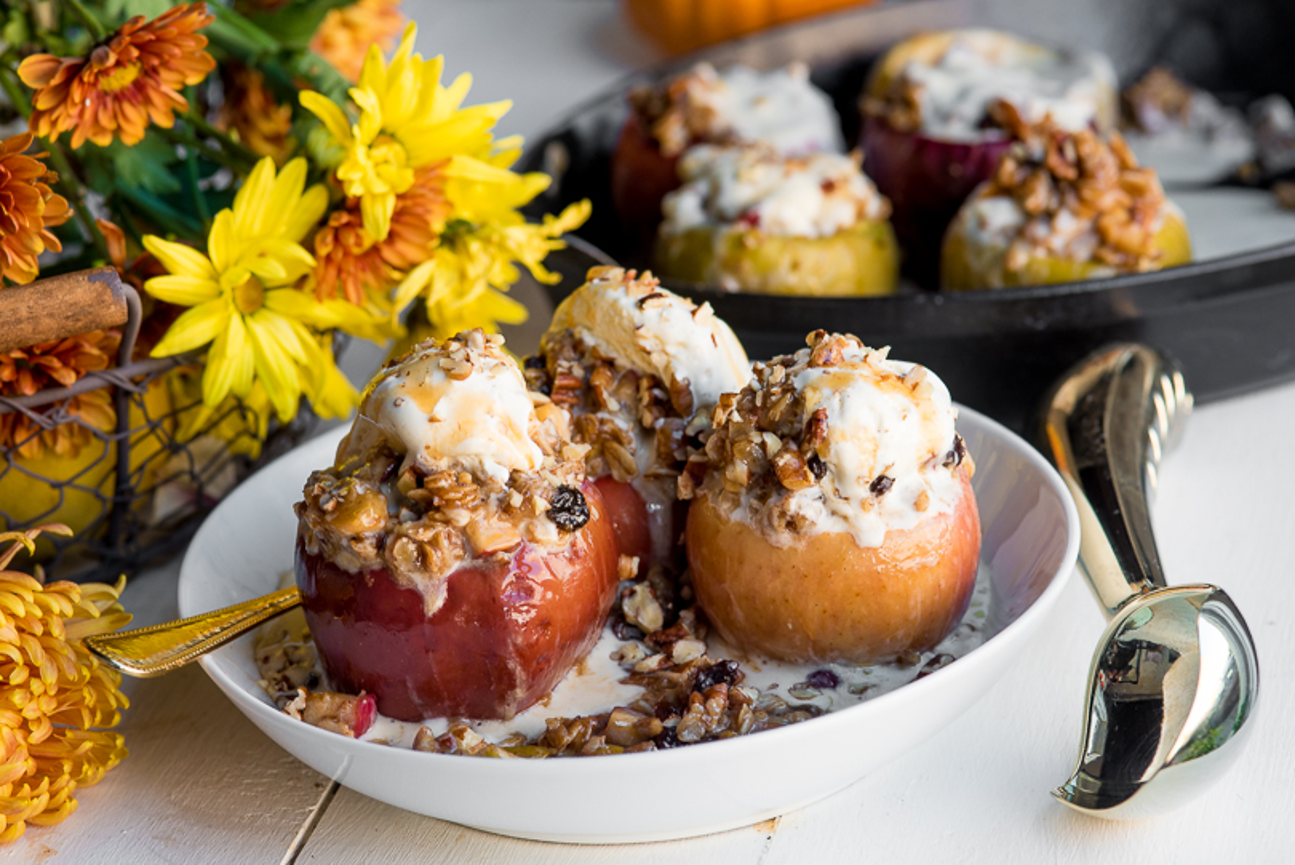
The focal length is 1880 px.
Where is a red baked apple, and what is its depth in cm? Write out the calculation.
Location: (469, 629)
Endpoints: (322, 651), (613, 593)
Size in pixels = sqrt((613 - 322)^2 + (651 - 593)^2) = 297 px
Actual size: about 7.0 cm
Distance from the camera = focal length * actual size / size in pixels = 1880 * 7.0 / 297 = 44.3 cm
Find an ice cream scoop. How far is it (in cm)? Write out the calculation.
Location: (1153, 624)
Endpoints: (1108, 349), (1172, 806)
Size in pixels = sqrt((1172 - 1108)^2 + (806 - 349)^2) = 461 px
Actual size: about 11.1 cm
Distance from the camera = focal length * actual size / size in pixels = 1880 * 11.1 / 461 = 45.3 cm
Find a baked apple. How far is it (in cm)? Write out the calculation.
Location: (453, 541)
Endpoints: (446, 713), (462, 333)
Size in pixels = sqrt((462 - 446)^2 + (713 - 333)^2) = 380 px
Actual size: about 8.9 cm
Distance from the camera = focal length * actual size / size in pixels = 1880 * 8.9 / 380 = 44.0 cm
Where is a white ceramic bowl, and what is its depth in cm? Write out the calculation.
Location: (678, 773)
Endpoints: (237, 702), (1024, 651)
Size in pixels = sqrt((1024 - 237)^2 + (702 - 651)^2) = 789 px
Actual size: about 17.7 cm
Distance from the camera = focal length * actual size / size in pixels = 1880 * 17.7 / 789 = 42.2 cm
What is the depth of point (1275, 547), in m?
0.563
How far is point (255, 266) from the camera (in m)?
0.508
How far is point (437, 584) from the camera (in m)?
0.436
